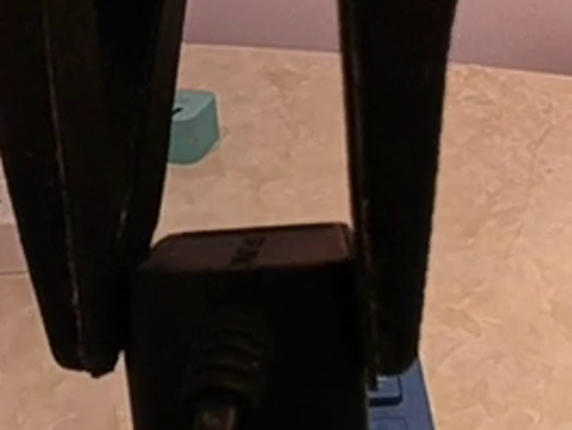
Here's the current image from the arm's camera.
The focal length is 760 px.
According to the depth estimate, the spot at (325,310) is 7.7 cm from the camera.
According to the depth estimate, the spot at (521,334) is 32.7 cm from the camera.
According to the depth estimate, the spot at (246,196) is 44.2 cm from the camera.
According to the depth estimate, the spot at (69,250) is 7.0 cm from the camera.
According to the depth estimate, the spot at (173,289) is 7.7 cm from the camera.
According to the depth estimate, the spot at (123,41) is 9.0 cm from the camera.
